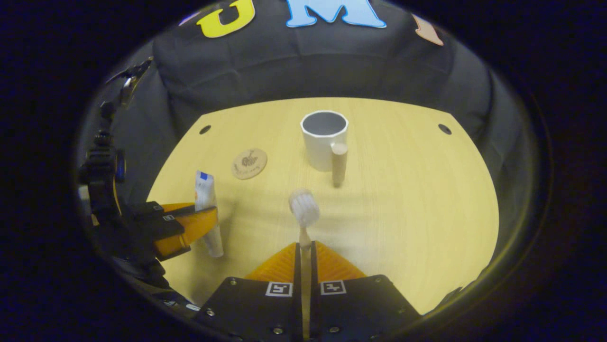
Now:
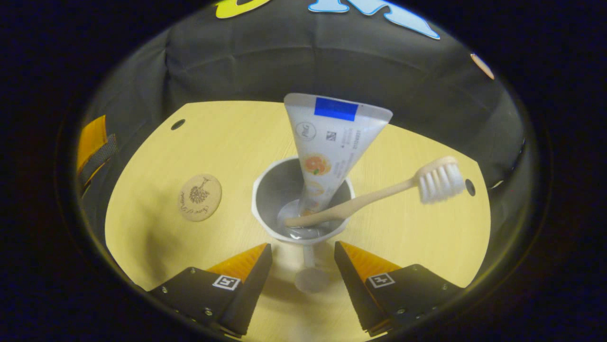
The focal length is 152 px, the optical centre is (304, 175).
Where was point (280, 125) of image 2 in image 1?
[293, 112]
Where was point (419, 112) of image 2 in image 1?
[391, 87]
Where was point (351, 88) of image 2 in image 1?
[335, 80]
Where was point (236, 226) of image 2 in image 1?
[284, 170]
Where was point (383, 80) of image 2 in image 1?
[356, 69]
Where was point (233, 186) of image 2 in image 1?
[275, 150]
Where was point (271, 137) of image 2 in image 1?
[290, 120]
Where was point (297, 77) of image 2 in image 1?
[292, 80]
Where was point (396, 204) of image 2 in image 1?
[383, 142]
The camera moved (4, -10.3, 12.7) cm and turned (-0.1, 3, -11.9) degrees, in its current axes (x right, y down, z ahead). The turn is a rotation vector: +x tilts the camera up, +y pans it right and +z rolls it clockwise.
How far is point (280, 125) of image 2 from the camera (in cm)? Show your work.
Match in image 1: (293, 112)
Lens distortion: too large to triangulate
Depth ≈ 31.0 cm
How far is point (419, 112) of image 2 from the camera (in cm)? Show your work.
Match in image 1: (391, 87)
Lens distortion: too large to triangulate
Depth ≈ 35.1 cm
